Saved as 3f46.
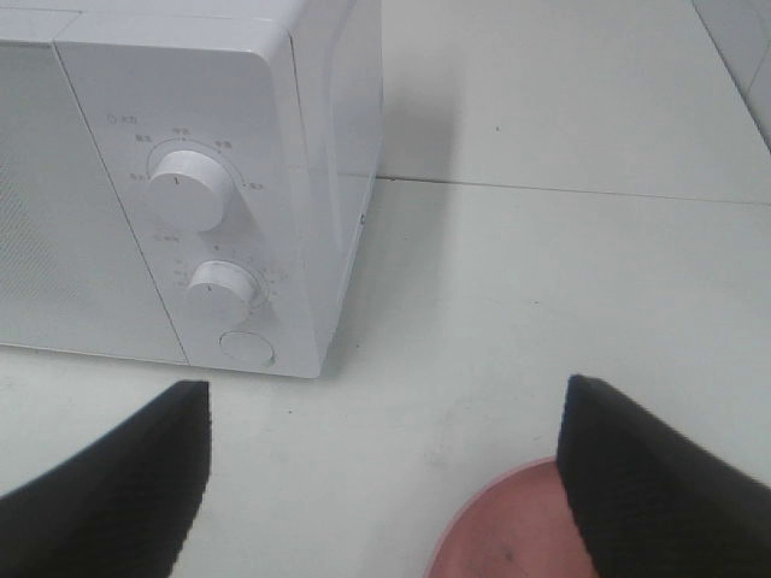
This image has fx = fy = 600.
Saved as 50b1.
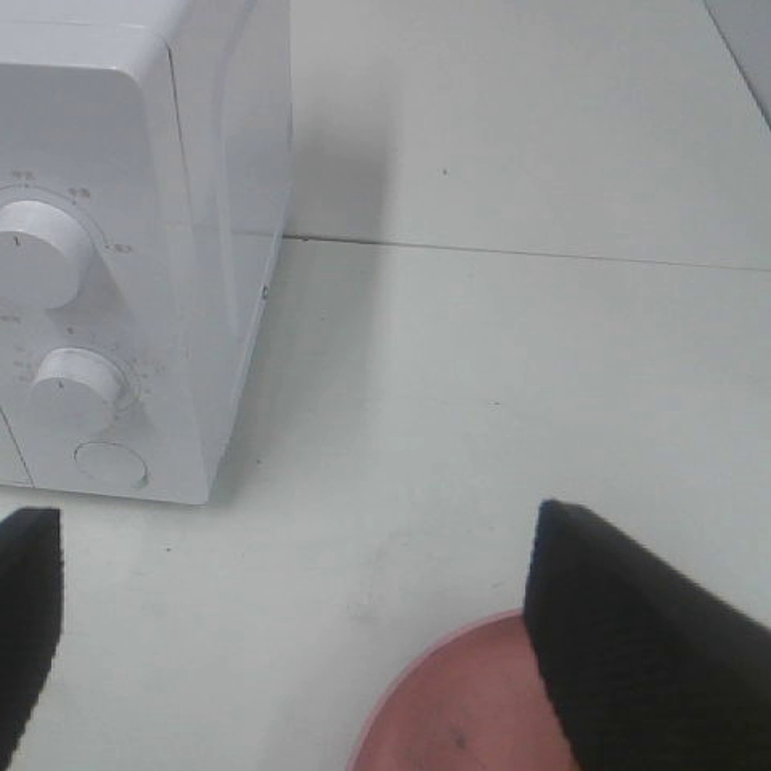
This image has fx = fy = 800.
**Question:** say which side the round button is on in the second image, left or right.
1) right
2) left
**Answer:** 2)

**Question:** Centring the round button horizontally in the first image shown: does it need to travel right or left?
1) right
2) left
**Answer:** 1)

